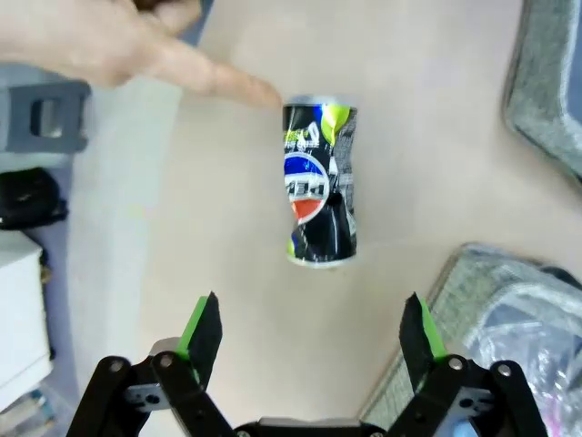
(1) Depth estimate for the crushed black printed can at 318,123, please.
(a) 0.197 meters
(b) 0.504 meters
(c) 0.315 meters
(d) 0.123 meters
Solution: (a) 0.197 meters
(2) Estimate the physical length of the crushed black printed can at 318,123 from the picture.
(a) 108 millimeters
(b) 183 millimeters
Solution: (a) 108 millimeters
